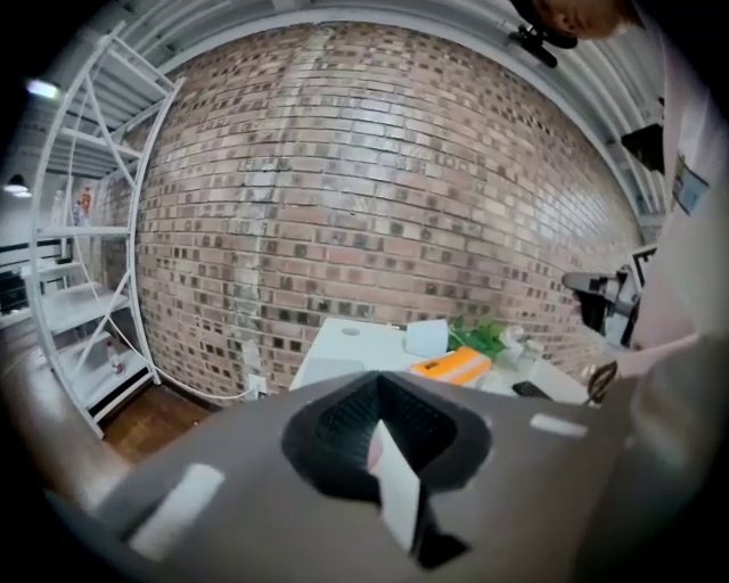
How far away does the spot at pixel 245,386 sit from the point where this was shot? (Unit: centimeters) 65.7cm
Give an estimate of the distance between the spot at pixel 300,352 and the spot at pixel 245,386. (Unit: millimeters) 387mm
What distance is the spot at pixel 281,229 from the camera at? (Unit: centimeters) 54.9cm
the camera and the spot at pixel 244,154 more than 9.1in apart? Yes
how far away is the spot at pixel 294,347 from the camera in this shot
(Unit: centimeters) 63.0cm
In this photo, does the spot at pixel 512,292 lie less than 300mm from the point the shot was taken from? No
